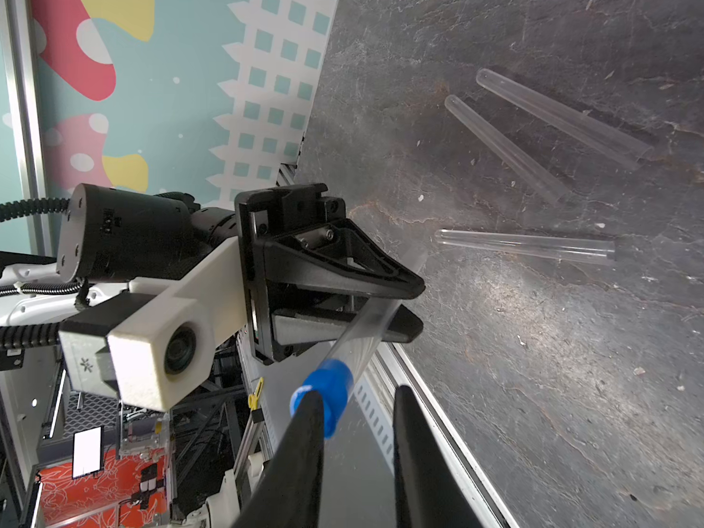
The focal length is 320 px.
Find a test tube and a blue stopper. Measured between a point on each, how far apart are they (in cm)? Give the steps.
Test tube: at (595, 134), depth ≈ 21.7 cm
Blue stopper: at (328, 380), depth ≈ 9.7 cm
Gap in the image plane ≈ 20.1 cm
Depth gap = 21.7 - 9.7 = 12.0 cm
Total distance = sqrt(gap in the image plane^2 + depth gap^2) = sqrt(20.1^2 + 12.0^2) = 23.4 cm
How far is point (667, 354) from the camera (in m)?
0.191
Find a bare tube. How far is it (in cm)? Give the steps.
Position in the image: (547, 247)
Edge pixels: (437, 240), (614, 253)
Size in pixels = sqrt((614 - 437)^2 + (253 - 240)^2) = 177 px
Physical size ≈ 14.4 cm
Depth = focal length * physical size / size in pixels = 320 * 14.4 / 177 = 26.0 cm
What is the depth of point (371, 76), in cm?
44.8
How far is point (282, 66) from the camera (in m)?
0.622
